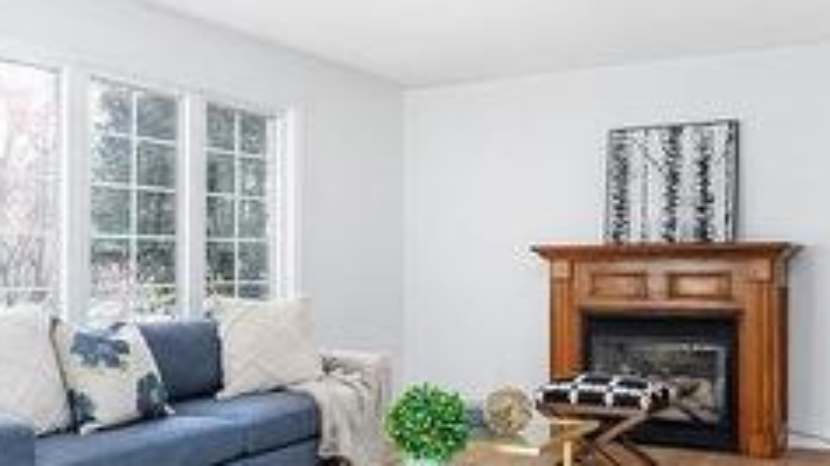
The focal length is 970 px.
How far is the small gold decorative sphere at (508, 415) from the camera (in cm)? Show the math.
Edges: (481, 412), (536, 412)
Real span ~ 21.3 cm
Span in the image = 536 - 481 = 55 px
Depth = focal length * real span / span in the image = 970 * 21.3 / 55 = 375.7 cm
